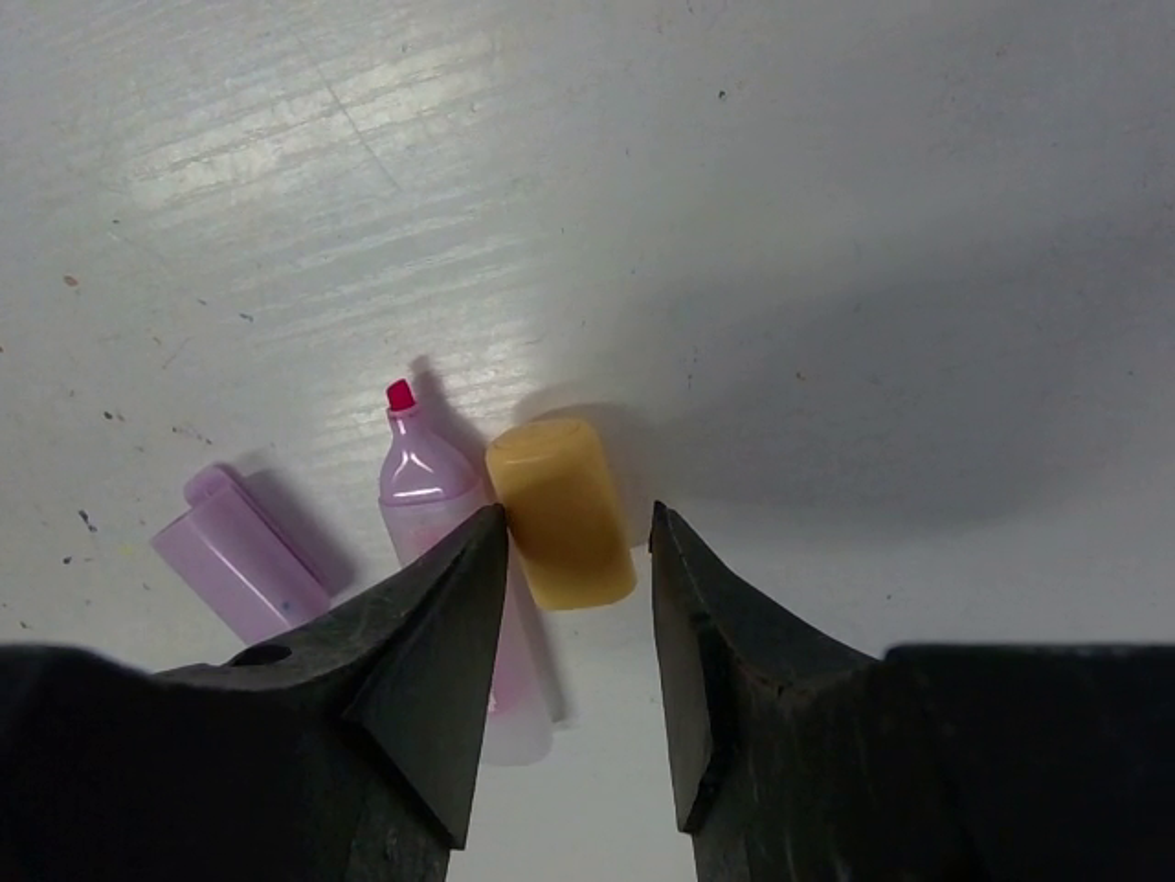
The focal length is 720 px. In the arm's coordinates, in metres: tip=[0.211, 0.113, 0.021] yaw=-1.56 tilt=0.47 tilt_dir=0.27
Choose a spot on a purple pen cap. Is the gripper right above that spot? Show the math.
Purple pen cap: pixel (226, 550)
Where the gripper would land: (576, 527)
Error right in the image ≈ -0.081 m
Error up in the image ≈ -0.011 m
Image right, in the arm's axes = (cos(yaw), sin(yaw)) = (cos(-1.56), sin(-1.56)) = (0.011, -1.000)
Image up, in the arm's axes = (-sin(yaw), cos(yaw)) = (1.000, 0.011)
Move = error right × image right + error up × image up = -0.081 × (0.011, -1.000) + (-0.011) × (1.000, 0.011) = (-0.012, 0.081) m
Target = tip + move = (0.211, 0.113) + (-0.012, 0.081) = (0.199, 0.194) m
Length of the move = √((-0.012)² + 0.081²) = 0.082 m
Lined up (within 0.02 m)? 0.082 ≥ 0.02, so no
